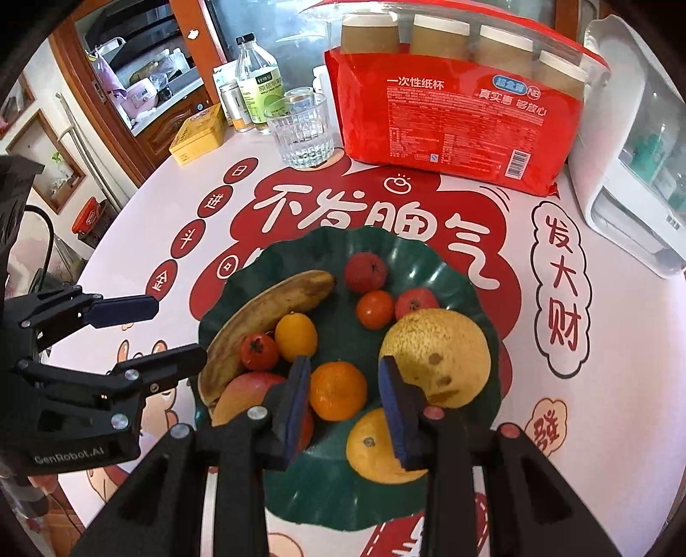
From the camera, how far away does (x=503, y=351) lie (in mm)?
184

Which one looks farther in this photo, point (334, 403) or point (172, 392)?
point (172, 392)

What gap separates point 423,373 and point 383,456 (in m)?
0.052

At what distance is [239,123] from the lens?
0.396 meters

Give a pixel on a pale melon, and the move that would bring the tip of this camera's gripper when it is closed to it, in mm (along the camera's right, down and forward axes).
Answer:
(437, 356), offset (46, -6, -7)

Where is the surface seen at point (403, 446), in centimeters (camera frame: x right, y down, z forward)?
(1.8, 4.7, 7.0)

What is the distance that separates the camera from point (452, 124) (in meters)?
0.210

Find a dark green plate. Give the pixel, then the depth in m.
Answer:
(429, 266), 0.200 m

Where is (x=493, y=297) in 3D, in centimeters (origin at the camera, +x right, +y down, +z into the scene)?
(13.2, 0.2, 20.6)

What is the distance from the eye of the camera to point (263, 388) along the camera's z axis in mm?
143

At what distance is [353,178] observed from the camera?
0.295 meters

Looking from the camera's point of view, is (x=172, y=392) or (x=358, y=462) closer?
(x=358, y=462)

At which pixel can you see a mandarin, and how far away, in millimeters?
(339, 390), 153 millimeters

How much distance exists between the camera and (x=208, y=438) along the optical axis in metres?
0.065

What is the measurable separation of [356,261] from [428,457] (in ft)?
0.518

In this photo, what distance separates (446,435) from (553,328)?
19.8 cm

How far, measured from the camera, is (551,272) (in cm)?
20.6

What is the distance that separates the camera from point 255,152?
1.191ft

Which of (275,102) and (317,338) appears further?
(275,102)

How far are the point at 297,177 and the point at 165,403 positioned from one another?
1.009 ft
